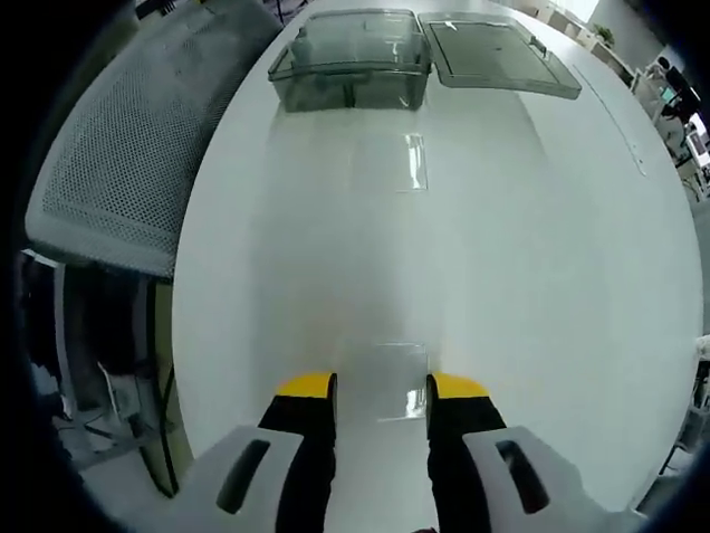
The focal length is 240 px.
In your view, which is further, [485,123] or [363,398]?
[485,123]

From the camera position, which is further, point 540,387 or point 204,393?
point 204,393

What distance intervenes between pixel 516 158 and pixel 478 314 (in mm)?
129

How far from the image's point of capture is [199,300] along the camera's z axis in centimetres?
14.1

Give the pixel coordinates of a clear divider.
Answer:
(397,378)

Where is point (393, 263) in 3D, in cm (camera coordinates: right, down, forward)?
(2.2, -0.2, 13.3)

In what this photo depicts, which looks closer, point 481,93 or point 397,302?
point 397,302

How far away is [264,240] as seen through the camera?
143mm

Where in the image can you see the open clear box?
(353, 67)

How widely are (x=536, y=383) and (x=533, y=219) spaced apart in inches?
4.57

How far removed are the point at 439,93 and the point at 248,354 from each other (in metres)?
0.254

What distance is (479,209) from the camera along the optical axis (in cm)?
13.5

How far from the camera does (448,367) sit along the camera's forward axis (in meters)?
0.118

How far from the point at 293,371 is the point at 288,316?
0.108ft

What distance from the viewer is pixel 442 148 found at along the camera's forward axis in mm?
146

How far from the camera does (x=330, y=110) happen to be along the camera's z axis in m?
0.160

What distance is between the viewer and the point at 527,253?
0.413 feet

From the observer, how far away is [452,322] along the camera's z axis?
0.404 feet

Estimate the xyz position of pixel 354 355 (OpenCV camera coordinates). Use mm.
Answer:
(-1, 50, 125)

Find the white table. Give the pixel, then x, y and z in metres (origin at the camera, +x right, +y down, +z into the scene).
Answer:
[534, 277], at (0.117, 0.007, 0.122)
